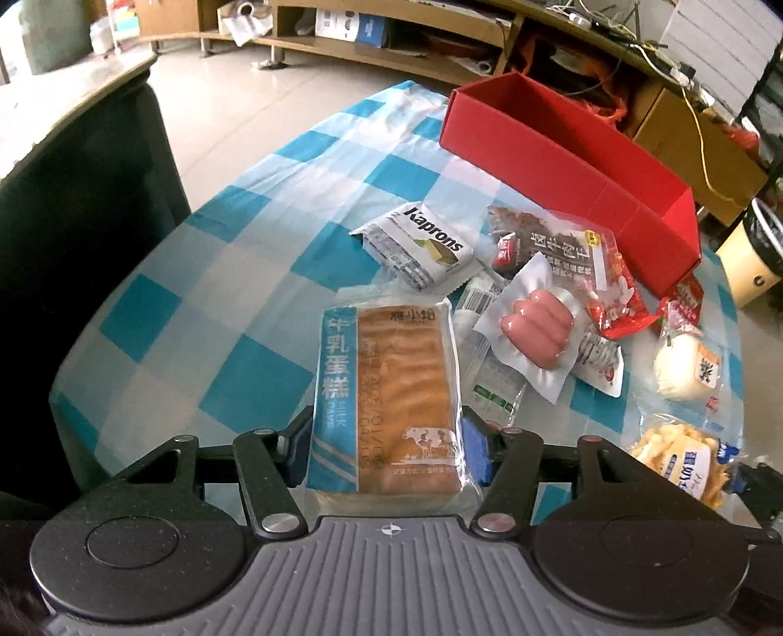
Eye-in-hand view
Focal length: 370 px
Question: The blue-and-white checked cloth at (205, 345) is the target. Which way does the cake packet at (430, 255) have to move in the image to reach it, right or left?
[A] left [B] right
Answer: A

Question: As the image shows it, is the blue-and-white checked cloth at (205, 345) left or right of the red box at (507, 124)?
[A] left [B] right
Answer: A

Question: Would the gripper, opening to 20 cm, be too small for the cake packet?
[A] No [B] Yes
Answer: A

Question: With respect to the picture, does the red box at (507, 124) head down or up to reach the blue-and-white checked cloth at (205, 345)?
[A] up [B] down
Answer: B

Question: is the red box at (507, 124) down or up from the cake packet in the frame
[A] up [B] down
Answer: A

